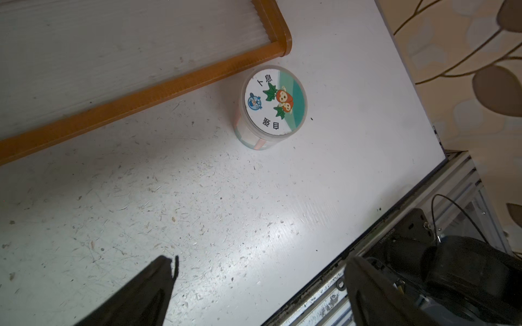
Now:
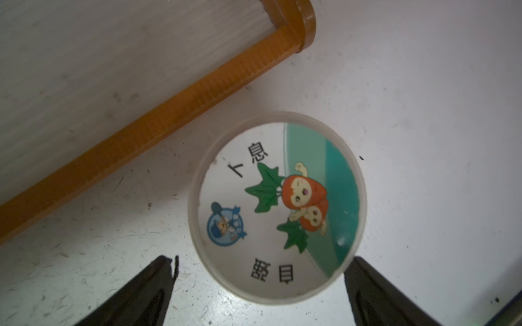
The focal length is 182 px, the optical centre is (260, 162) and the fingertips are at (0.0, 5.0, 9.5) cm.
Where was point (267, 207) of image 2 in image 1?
[270, 99]
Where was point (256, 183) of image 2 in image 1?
[267, 89]
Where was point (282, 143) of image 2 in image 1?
[278, 77]
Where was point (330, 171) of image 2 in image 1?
[294, 92]
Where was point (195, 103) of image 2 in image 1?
[229, 68]
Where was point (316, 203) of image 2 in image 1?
[288, 102]
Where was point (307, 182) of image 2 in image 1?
[286, 93]
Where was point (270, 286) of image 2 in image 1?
[270, 129]
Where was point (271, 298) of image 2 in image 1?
[269, 134]
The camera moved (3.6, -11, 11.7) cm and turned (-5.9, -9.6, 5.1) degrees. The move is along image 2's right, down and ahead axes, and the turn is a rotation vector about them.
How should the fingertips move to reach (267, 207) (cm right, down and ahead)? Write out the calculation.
Same point in image 1: (270, 99)
Lens distortion: small, but non-square pixels can throw off triangulation
Depth ≈ 8.1 cm
Right of the camera = (x - centre x) · depth / focal length = (267 - 260) · 8.1 / 182 = 0.3 cm
Down from the camera = (y - centre y) · depth / focal length = (207 - 162) · 8.1 / 182 = 2.0 cm
Offset = (right, down, depth) - fingertips = (0.3, 2.0, 8.1) - (0.0, 5.0, 9.5) = (0.3, -3.0, -1.4) cm
Between the fingers? no
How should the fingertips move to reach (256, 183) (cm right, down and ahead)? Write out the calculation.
Same point in image 1: (267, 89)
Lens distortion: small, but non-square pixels can throw off triangulation
Depth ≈ 8.0 cm
Right of the camera = (x - centre x) · depth / focal length = (256 - 260) · 8.0 / 182 = -0.2 cm
Down from the camera = (y - centre y) · depth / focal length = (183 - 162) · 8.0 / 182 = 0.9 cm
Offset = (right, down, depth) - fingertips = (-0.2, 0.9, 8.0) - (0.0, 5.0, 9.5) = (-0.2, -4.1, -1.5) cm
Between the fingers? no
